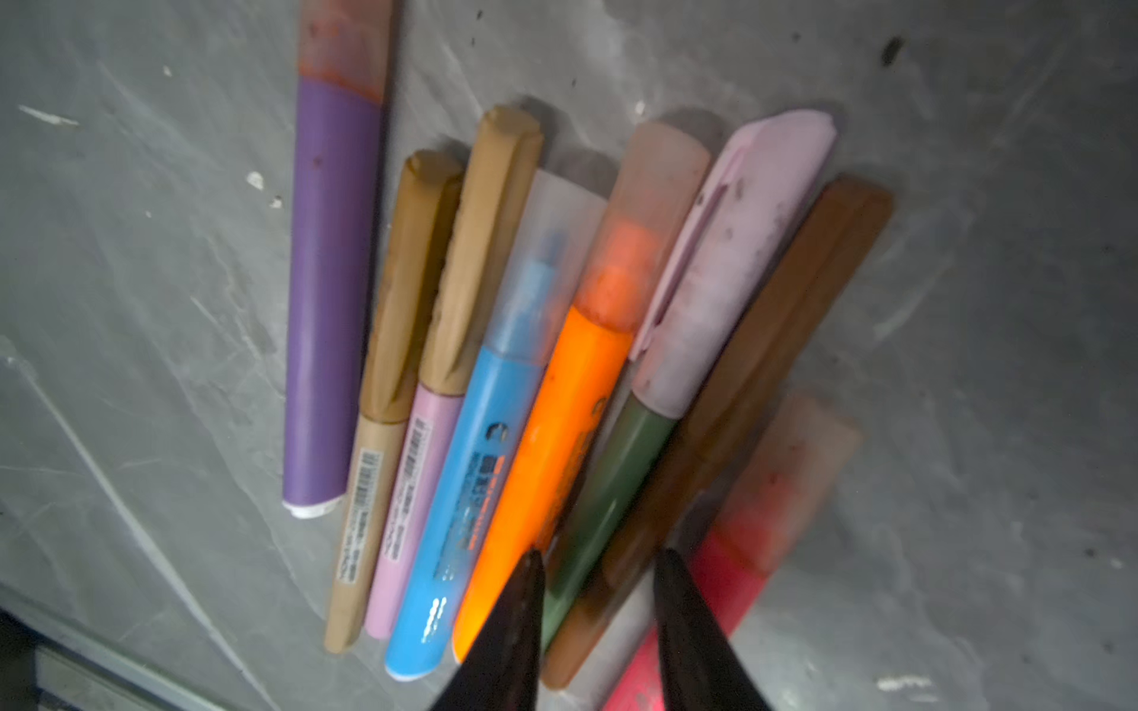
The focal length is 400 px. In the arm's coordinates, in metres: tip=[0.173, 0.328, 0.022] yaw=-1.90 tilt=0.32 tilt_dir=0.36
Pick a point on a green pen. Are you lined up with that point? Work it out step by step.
Green pen: pixel (609, 493)
Spot straight below the gripper: (591, 565)
Offset right in the picture ≈ 0.004 m
Offset up in the picture ≈ 0.018 m
Picture right, in the arm's axes = (cos(yaw), sin(yaw)) = (cos(-1.90), sin(-1.90)) = (-0.323, -0.946)
Picture up, in the arm's axes = (-sin(yaw), cos(yaw)) = (0.946, -0.323)
Move = offset right × picture right + offset up × picture up = 0.004 × (-0.323, -0.946) + 0.018 × (0.946, -0.323) = (0.016, -0.010) m
Goal = tip + move = (0.173, 0.328) + (0.016, -0.010) = (0.189, 0.318) m
Length of the move = √(0.016² + (-0.010)²) = 0.019 m
Lined up (within 0.02 m)? 0.019 < 0.02, so yes
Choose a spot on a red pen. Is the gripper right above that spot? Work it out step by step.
Red pen: pixel (727, 585)
Spot straight below the gripper: (591, 565)
Offset right in the picture ≈ 0.032 m
Offset up in the picture ≈ -0.001 m
Picture right, in the arm's axes = (cos(yaw), sin(yaw)) = (cos(-1.90), sin(-1.90)) = (-0.323, -0.946)
Picture up, in the arm's axes = (-sin(yaw), cos(yaw)) = (0.946, -0.323)
Move = offset right × picture right + offset up × picture up = 0.032 × (-0.323, -0.946) + (-0.001) × (0.946, -0.323) = (-0.011, -0.030) m
Goal = tip + move = (0.173, 0.328) + (-0.011, -0.030) = (0.162, 0.298) m
Length of the move = √((-0.011)² + (-0.030)²) = 0.032 m
Lined up (within 0.02 m)? 0.032 ≥ 0.02, so no
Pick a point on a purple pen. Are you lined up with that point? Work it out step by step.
Purple pen: pixel (333, 294)
Spot straight below the gripper: (591, 565)
Offset right in the picture ≈ -0.057 m
Offset up in the picture ≈ 0.060 m
Picture right, in the arm's axes = (cos(yaw), sin(yaw)) = (cos(-1.90), sin(-1.90)) = (-0.323, -0.946)
Picture up, in the arm's axes = (-sin(yaw), cos(yaw)) = (0.946, -0.323)
Move = offset right × picture right + offset up × picture up = -0.057 × (-0.323, -0.946) + 0.060 × (0.946, -0.323) = (0.075, 0.035) m
Goal = tip + move = (0.173, 0.328) + (0.075, 0.035) = (0.248, 0.363) m
Length of the move = √(0.075² + 0.035²) = 0.083 m
Lined up (within 0.02 m)? 0.083 ≥ 0.02, so no
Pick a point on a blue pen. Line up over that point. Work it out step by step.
Blue pen: pixel (469, 469)
Spot straight below the gripper: (591, 565)
Offset right in the picture ≈ -0.027 m
Offset up in the picture ≈ 0.023 m
Picture right, in the arm's axes = (cos(yaw), sin(yaw)) = (cos(-1.90), sin(-1.90)) = (-0.323, -0.946)
Picture up, in the arm's axes = (-sin(yaw), cos(yaw)) = (0.946, -0.323)
Move = offset right × picture right + offset up × picture up = -0.027 × (-0.323, -0.946) + 0.023 × (0.946, -0.323) = (0.030, 0.018) m
Goal = tip + move = (0.173, 0.328) + (0.030, 0.018) = (0.203, 0.346) m
Length of the move = √(0.030² + 0.018²) = 0.035 m
Lined up to begin with (within 0.02 m)? 0.035 ≥ 0.02, so no
